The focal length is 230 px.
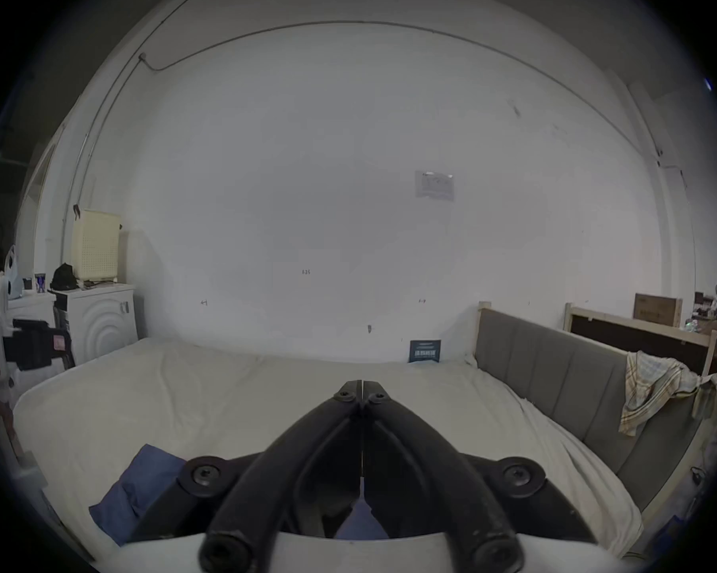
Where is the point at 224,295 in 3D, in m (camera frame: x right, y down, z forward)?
(-0.767, 0.051, 1.149)

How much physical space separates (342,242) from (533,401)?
1.095 metres

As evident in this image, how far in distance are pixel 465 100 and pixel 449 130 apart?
1.168 feet

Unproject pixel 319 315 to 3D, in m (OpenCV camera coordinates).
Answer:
(-0.204, 0.153, 1.158)

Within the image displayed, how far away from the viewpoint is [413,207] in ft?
3.712

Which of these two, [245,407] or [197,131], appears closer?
[245,407]

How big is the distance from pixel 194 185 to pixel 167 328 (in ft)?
3.146

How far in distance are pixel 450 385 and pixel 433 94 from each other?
5.566 feet

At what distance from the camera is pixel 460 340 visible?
1176 mm

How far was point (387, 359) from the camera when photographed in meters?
1.176

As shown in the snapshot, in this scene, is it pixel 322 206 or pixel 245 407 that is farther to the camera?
pixel 322 206

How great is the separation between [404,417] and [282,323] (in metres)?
1.172

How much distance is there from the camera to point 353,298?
1.155 metres

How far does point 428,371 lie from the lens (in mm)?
1002

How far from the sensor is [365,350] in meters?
1.171

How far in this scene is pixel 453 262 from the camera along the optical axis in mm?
1151

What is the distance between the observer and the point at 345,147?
1103 millimetres

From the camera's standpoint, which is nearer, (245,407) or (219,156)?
(245,407)

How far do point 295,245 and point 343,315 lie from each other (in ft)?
1.449

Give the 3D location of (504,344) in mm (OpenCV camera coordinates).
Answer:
(625, 246, 817)

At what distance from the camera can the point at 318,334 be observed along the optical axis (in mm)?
1163
